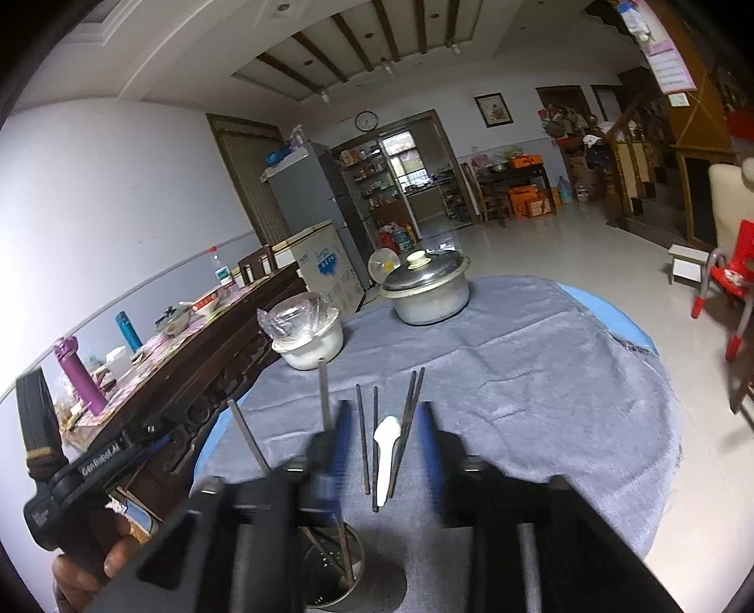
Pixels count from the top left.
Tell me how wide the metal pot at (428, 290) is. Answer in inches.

8 in

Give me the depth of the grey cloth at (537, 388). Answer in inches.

14 in

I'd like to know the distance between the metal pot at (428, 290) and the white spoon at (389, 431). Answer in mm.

298 mm

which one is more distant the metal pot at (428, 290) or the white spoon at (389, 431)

the metal pot

